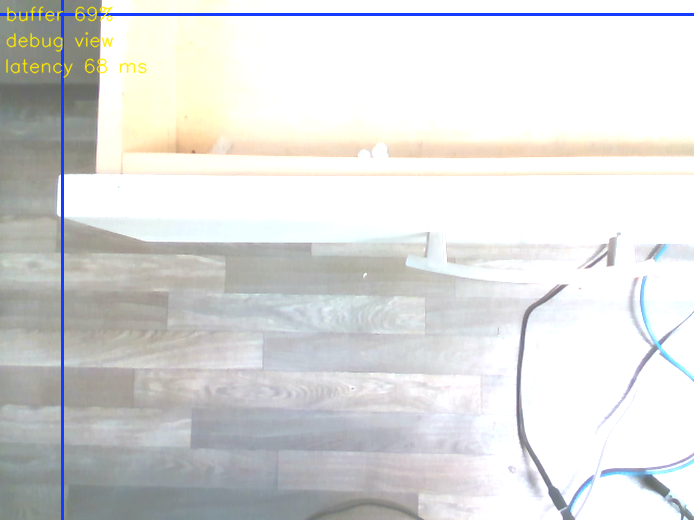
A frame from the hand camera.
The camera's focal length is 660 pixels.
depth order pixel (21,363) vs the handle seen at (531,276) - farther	pixel (21,363)
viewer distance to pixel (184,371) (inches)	43.9
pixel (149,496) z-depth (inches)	43.6
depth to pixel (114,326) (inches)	44.5
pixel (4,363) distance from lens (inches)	44.8
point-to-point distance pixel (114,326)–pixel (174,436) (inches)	8.3
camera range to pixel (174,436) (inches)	43.7
